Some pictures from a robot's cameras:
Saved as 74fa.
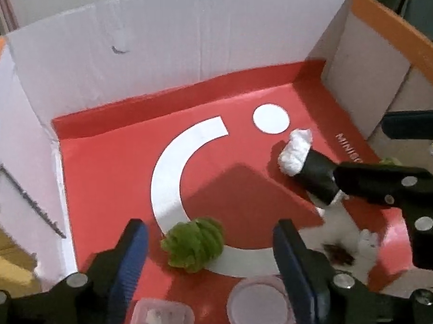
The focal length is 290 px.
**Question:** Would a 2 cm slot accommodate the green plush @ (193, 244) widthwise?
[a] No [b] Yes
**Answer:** a

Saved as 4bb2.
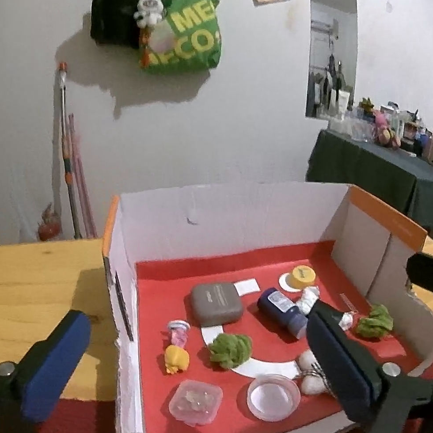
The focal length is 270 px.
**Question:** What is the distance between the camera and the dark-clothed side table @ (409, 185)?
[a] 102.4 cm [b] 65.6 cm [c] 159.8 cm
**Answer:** b

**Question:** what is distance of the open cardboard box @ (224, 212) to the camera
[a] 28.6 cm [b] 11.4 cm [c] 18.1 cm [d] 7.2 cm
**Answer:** a

